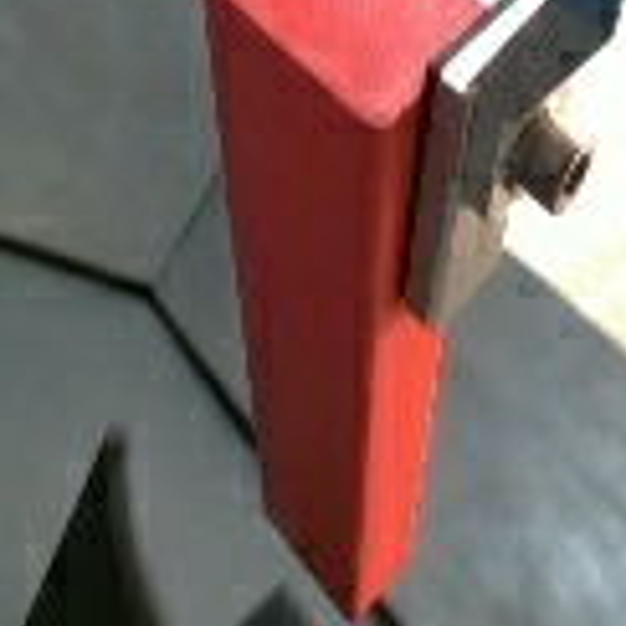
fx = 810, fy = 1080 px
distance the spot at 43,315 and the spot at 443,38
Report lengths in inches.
distance from the spot at 43,315 to the spot at 443,38 is roughly 13.6 in
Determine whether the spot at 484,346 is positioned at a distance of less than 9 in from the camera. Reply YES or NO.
NO
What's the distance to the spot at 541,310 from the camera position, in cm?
The spot at 541,310 lies at roughly 49.8 cm from the camera.
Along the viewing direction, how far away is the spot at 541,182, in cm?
From where the picture was taken, the spot at 541,182 is about 11.0 cm away.
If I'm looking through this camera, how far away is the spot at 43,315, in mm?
From where the picture was taken, the spot at 43,315 is about 422 mm away.
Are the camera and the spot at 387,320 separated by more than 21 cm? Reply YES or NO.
NO
